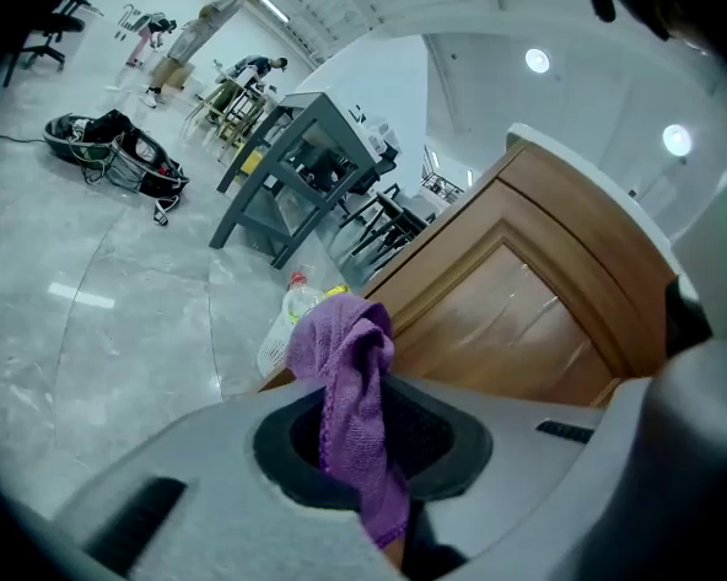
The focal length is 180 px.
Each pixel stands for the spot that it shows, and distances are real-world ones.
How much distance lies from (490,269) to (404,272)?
84mm

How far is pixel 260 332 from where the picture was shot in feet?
1.997

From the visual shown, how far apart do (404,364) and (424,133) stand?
204.58 inches

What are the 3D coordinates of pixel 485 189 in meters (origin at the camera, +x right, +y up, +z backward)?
(0.127, 0.103, -0.155)

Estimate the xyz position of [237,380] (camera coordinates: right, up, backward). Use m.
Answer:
(-0.348, -0.254, -0.433)

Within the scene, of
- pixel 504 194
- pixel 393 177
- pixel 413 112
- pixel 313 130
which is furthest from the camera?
pixel 393 177

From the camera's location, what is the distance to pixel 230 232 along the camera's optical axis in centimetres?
66.7

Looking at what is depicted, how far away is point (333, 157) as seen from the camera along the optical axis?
1.891 meters

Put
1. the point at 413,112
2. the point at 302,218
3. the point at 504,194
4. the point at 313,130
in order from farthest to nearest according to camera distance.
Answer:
the point at 413,112 > the point at 302,218 > the point at 313,130 > the point at 504,194

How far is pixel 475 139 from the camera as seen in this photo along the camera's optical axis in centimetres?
455.0

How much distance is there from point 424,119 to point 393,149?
97.49 inches

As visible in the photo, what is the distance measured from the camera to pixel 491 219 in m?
0.150

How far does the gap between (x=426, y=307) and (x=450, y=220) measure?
9.2cm

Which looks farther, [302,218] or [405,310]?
[302,218]

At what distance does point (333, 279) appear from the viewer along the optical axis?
0.741 m

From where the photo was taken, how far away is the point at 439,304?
172mm

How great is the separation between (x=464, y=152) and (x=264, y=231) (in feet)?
24.079

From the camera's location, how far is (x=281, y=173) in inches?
23.23

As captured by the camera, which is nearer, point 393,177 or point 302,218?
point 302,218

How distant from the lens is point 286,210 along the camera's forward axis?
1068 millimetres

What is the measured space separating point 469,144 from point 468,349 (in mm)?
7786

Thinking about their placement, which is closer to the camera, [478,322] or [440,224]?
[478,322]

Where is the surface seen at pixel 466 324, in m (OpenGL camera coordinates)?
(0.094, -0.033, -0.157)
